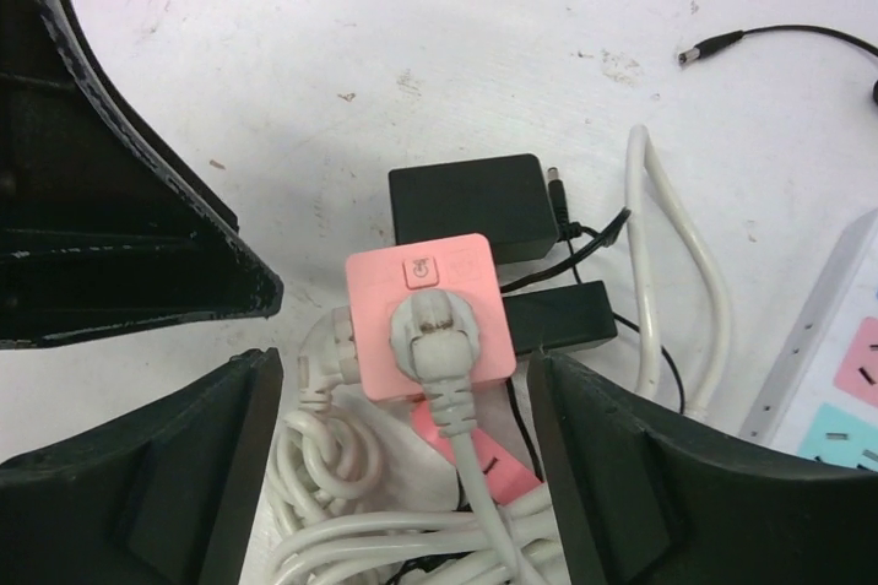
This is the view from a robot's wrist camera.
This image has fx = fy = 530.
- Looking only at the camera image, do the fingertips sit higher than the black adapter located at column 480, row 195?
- No.
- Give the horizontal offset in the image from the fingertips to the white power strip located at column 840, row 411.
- 179mm to the right, roughly.
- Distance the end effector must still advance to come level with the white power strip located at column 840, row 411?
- 19mm forward.
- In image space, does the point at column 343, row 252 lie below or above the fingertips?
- The point at column 343, row 252 appears above the fingertips in the image.
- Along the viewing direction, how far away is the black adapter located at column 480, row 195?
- 240mm or so.
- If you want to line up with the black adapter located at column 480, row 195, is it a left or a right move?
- Right, judging by the image.
